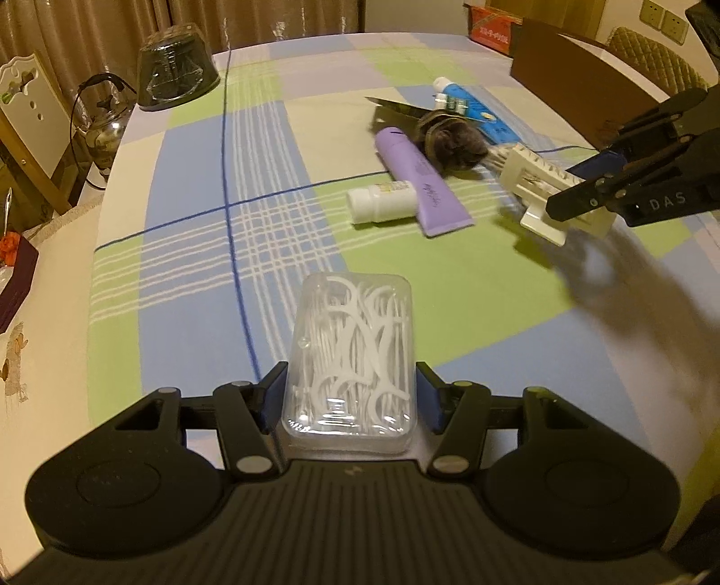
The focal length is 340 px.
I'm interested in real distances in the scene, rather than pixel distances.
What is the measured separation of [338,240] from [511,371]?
0.461 feet

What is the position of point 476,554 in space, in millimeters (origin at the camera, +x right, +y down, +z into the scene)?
(19, 41, 36)

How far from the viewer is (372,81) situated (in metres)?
0.378

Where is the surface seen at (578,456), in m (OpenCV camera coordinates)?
(0.048, 0.036, 0.053)

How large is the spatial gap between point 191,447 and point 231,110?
13.78 inches

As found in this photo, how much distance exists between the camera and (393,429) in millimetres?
121

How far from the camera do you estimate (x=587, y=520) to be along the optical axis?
1.41 inches

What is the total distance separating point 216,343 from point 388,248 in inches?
4.95

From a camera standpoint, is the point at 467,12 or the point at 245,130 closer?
the point at 245,130

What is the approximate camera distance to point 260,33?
108.3 cm

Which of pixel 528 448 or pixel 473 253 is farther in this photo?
pixel 473 253

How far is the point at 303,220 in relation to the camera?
0.237m

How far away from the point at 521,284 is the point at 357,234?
0.390 ft

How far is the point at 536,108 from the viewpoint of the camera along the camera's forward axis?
374mm

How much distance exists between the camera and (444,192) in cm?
24.0

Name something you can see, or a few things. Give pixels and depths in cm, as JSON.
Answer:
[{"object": "rack", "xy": [536, 180], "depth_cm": 19.1}, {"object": "checked tablecloth", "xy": [189, 279], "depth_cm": 20.7}]

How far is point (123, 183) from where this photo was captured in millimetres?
265

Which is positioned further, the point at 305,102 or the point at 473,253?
the point at 305,102
